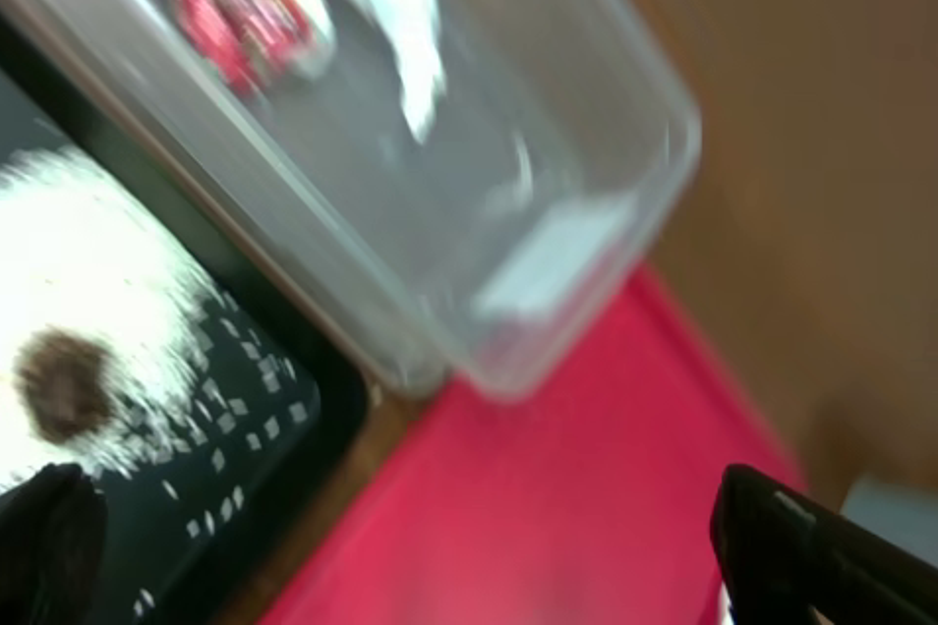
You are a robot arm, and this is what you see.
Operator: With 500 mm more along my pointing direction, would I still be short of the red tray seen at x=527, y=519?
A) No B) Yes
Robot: A) No
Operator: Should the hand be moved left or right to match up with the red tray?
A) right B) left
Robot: A) right
